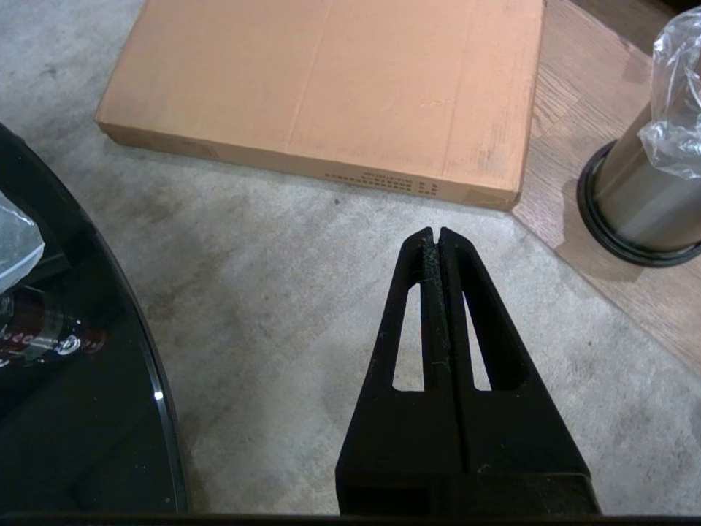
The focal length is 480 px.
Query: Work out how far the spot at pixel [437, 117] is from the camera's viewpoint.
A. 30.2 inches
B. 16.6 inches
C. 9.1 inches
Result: A. 30.2 inches
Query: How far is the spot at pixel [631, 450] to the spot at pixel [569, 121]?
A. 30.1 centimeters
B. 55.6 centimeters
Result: B. 55.6 centimeters
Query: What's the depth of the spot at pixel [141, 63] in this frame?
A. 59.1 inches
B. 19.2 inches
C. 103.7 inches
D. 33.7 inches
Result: D. 33.7 inches
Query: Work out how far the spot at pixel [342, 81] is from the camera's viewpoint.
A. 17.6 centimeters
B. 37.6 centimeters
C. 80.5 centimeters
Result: C. 80.5 centimeters
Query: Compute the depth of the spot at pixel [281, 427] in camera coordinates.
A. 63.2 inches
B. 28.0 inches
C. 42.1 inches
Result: B. 28.0 inches
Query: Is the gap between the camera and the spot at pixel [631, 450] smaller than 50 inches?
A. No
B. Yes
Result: B. Yes
